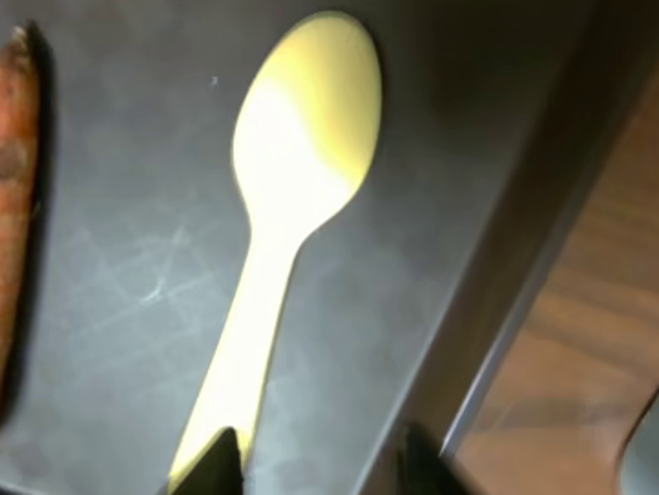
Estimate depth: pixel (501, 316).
It's roughly 15.7 centimeters from the lens.

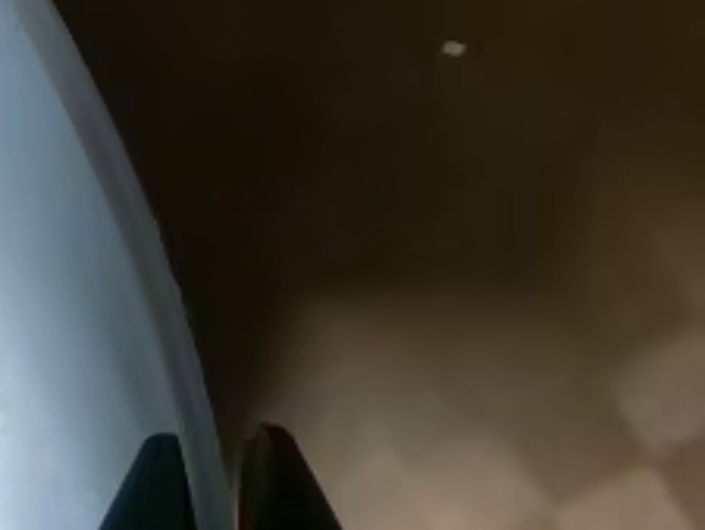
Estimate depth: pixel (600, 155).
It's roughly 11.6 centimeters from the lens.

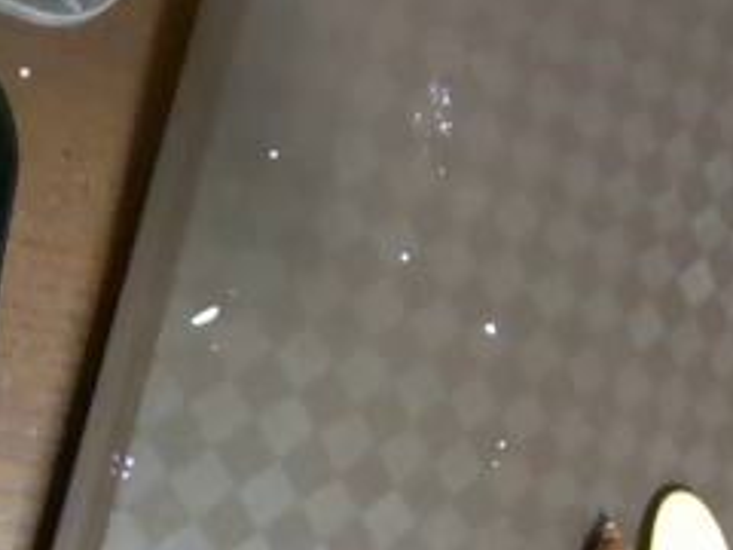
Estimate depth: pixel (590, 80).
It's roughly 29.3 centimeters from the lens.

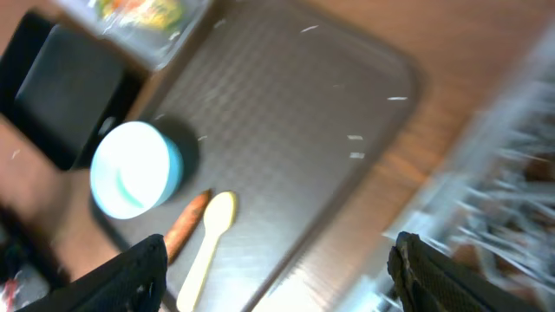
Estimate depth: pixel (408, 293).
It's roughly 8.9 centimeters from the lens.

